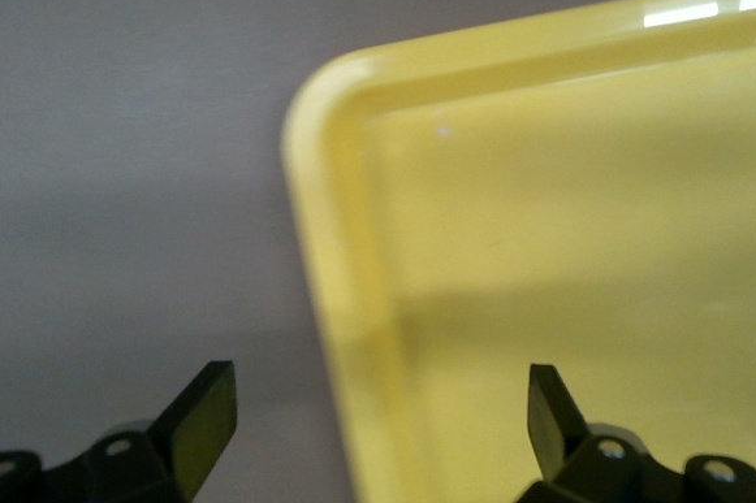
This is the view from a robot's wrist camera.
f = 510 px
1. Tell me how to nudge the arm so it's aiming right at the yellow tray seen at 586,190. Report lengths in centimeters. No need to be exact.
Translate 8 cm right and 5 cm up.
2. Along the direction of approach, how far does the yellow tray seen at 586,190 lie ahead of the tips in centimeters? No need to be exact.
About 6 cm along the axis.
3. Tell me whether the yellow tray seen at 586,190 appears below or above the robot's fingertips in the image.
In the image, the yellow tray seen at 586,190 is above the robot's fingertips.
